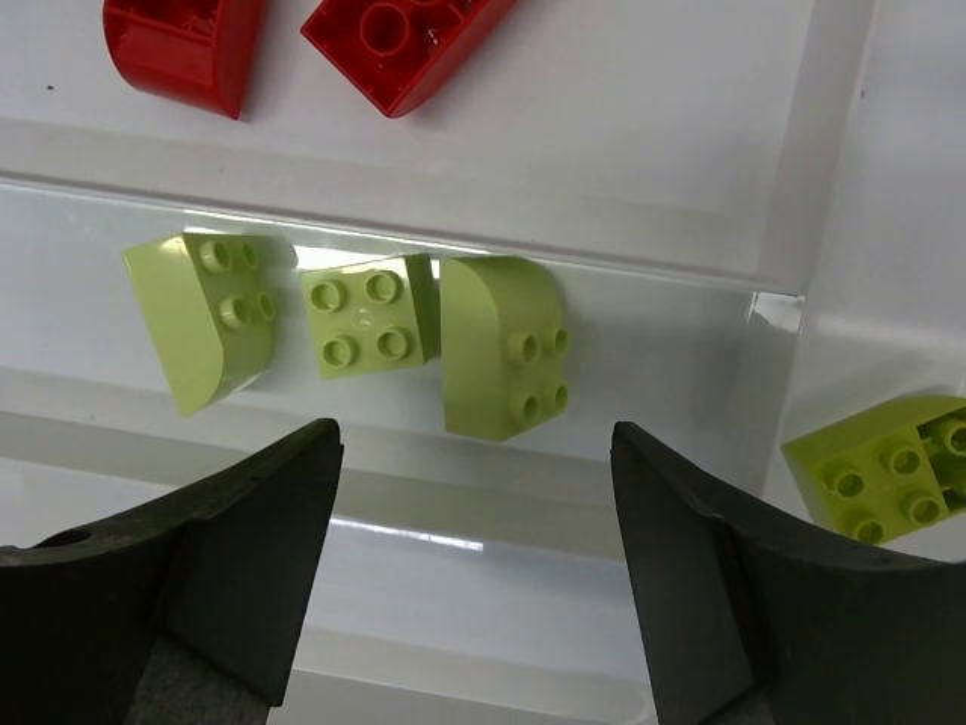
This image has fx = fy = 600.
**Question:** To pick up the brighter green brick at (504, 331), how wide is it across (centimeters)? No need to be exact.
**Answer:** 4

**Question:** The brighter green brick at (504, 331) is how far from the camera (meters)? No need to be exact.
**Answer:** 0.15

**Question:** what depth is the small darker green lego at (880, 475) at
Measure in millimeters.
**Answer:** 166

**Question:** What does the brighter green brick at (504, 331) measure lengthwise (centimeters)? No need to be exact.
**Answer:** 5

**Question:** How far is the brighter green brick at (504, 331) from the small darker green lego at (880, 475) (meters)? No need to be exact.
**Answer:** 0.11

